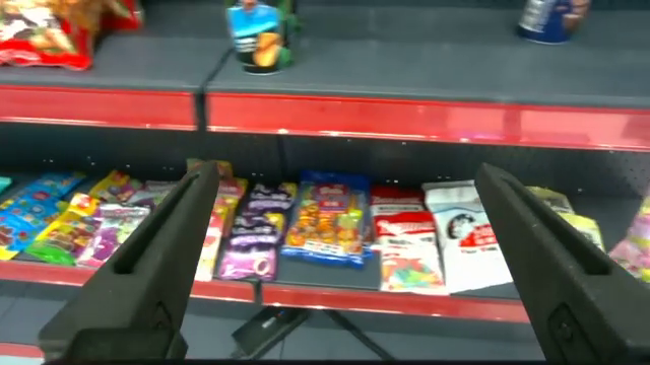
the point at (x=217, y=329) camera distance - 94.1 centimetres
the point at (x=217, y=329) / the point at (x=523, y=30) distance - 97.2 centimetres
measured distance the point at (x=361, y=61) to the point at (x=203, y=107) - 18.9 centimetres
est. distance the point at (x=141, y=32) to the point at (x=630, y=288) - 58.0 centimetres
depth offset the point at (x=361, y=61) relative to the point at (x=630, y=288) - 32.3 centimetres
the point at (x=411, y=311) camera range - 65.0 centimetres
closer to viewer the point at (x=523, y=30) vs the point at (x=203, y=107) - the point at (x=203, y=107)
